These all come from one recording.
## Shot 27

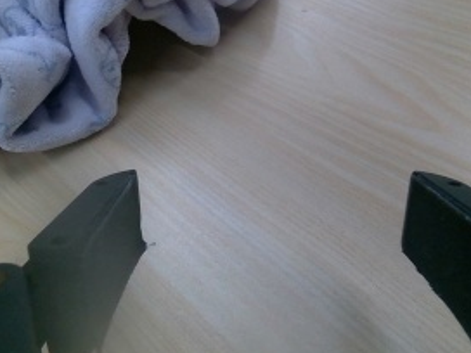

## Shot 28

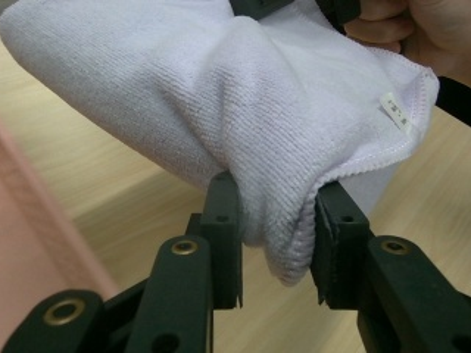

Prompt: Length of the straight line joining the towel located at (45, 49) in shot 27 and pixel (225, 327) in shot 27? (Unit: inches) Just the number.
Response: 5.6

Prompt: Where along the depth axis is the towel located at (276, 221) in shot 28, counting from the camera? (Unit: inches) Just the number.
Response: 3.5

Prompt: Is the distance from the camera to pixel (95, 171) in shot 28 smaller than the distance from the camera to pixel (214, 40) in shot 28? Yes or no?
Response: No

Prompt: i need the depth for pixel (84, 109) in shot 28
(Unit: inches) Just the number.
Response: 4.8

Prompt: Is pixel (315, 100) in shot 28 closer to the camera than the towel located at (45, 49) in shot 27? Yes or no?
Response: Yes

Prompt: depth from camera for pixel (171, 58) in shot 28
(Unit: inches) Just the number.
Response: 4.0

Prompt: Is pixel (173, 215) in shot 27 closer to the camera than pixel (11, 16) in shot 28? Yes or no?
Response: No

